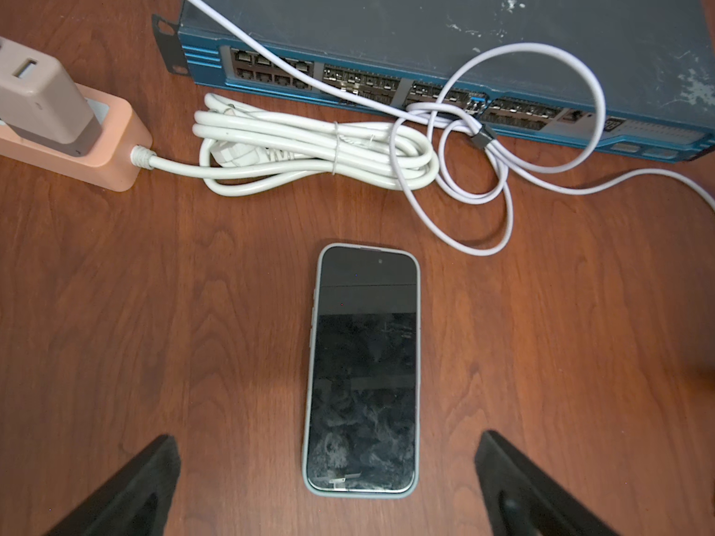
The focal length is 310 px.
How wide must the gripper open to fit around the phone (cm)? Answer: 7.4cm.
Please tell me the depth of the power strip as seen from the camera. (Unit: cm) Answer: 19.8cm.
Along the viewing direction, how far away is the phone (cm)? Answer: 20.6cm.
Compute the norm of the vector from the power strip at (118, 137) to the phone at (362, 375). (Unit: cm) Answer: 21.1cm.
